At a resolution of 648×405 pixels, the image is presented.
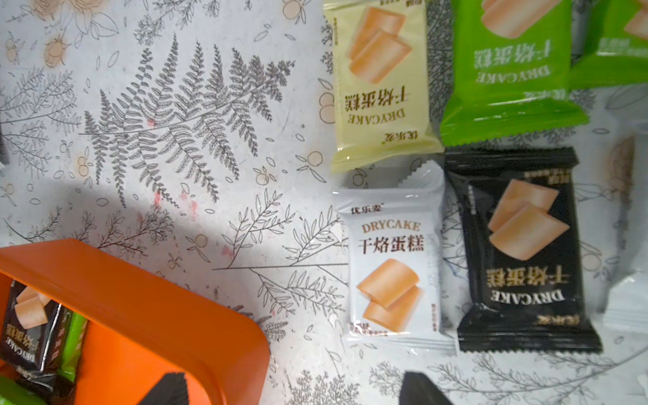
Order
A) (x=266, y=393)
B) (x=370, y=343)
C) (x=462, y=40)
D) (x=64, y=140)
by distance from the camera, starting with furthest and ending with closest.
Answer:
(x=64, y=140), (x=266, y=393), (x=370, y=343), (x=462, y=40)

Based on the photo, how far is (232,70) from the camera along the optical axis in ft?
0.626

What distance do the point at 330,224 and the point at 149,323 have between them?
0.106 m

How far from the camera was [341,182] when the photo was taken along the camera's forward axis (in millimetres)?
180

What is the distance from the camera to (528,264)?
14.8 cm

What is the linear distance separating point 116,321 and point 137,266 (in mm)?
68

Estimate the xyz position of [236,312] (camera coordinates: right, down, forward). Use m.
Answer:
(-0.054, 0.063, 0.192)

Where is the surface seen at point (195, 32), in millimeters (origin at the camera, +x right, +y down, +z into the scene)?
(-81, -99, 195)

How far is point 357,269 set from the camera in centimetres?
16.2

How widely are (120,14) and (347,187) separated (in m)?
0.187

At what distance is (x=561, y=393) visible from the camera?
163 millimetres

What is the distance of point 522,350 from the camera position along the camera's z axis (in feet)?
0.504

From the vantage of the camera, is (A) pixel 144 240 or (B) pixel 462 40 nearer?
(B) pixel 462 40

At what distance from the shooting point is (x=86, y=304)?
0.152 meters

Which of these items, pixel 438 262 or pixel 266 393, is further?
pixel 266 393

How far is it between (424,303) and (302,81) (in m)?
0.127

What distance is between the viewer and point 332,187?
0.181 meters

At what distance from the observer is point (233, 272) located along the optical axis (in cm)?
19.5

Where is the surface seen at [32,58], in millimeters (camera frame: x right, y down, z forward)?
(-219, -101, 221)

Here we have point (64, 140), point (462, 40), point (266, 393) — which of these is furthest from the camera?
point (64, 140)

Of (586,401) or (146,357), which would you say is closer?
(586,401)

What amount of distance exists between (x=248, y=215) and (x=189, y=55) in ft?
0.333

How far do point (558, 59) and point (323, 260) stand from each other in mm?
136
